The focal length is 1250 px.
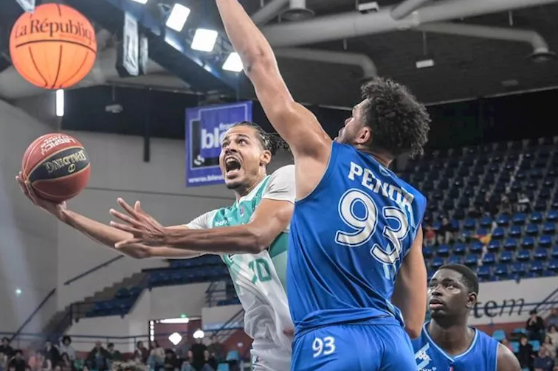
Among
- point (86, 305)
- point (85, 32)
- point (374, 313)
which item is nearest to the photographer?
point (374, 313)

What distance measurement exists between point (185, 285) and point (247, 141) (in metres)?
25.7

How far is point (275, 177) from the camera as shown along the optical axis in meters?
5.86

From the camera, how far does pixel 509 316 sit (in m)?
27.1

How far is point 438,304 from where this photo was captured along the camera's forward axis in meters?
6.64

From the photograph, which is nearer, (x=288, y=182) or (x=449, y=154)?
(x=288, y=182)

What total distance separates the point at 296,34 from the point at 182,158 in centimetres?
900

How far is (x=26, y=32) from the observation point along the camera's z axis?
19.1 metres

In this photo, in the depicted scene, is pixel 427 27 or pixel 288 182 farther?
pixel 427 27

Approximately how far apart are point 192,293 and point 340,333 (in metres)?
27.4

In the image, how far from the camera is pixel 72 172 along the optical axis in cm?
661

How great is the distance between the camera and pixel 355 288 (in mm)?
4842

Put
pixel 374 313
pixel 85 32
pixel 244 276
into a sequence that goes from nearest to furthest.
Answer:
pixel 374 313 → pixel 244 276 → pixel 85 32

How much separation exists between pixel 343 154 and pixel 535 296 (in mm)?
23181

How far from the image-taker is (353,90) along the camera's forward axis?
33.4 metres

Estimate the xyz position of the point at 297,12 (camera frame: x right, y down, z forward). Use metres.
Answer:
(0.37, -3.59, 25.90)

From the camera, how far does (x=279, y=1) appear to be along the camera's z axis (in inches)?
1024

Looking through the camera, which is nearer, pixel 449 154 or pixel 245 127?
pixel 245 127

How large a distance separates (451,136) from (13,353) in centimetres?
1488

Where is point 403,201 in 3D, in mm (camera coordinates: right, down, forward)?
(507, 66, 5108)

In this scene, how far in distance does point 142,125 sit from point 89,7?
1264 cm

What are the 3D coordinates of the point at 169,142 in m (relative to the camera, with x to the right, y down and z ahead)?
(-3.08, -1.20, 35.20)

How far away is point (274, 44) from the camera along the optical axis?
27.5 m
